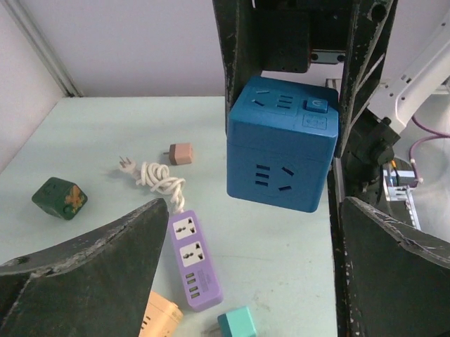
Q: To be placed on the teal plug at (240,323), does the purple power strip have to go down or up in the frame?
A: Down
Q: On which side of the purple power strip does the gripper appear in the picture, right or left?
A: Right
Q: Which way do we move the teal plug to line it up with the gripper, right or left in the photo?
A: Right
